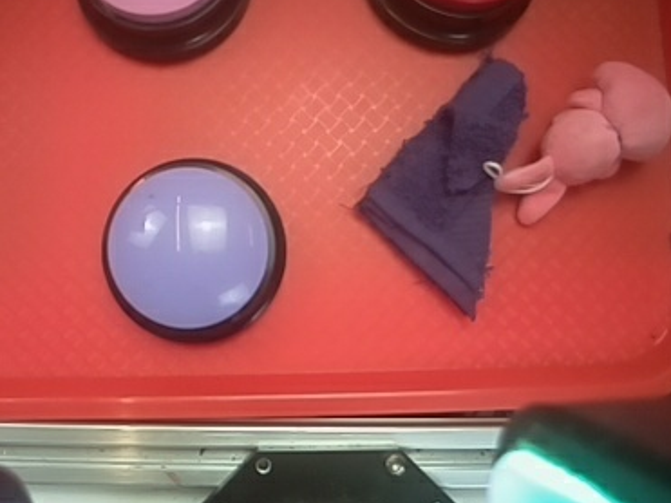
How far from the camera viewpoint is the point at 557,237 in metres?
0.310

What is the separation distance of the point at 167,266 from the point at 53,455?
0.361 ft

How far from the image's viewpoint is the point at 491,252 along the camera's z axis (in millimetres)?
305

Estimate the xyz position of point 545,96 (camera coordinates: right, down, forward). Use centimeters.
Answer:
(10.6, -7.8, 31.4)

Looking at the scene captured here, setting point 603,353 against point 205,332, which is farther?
point 603,353

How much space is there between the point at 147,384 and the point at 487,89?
0.707 feet

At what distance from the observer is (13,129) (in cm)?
28.6

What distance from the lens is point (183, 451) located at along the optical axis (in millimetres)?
274

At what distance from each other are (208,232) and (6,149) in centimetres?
12.0

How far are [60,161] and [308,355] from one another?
0.512 feet

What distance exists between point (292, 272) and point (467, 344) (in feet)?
0.307

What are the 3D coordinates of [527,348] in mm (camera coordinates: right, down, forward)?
(96, 48, 303)

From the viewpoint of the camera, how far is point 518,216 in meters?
0.305

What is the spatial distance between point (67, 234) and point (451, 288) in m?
0.189

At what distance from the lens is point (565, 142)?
28.5cm

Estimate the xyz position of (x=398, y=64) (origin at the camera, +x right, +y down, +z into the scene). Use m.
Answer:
(0.032, -0.094, 0.308)

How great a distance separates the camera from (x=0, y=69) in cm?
28.7

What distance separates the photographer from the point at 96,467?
0.270 meters

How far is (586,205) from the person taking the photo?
0.313m
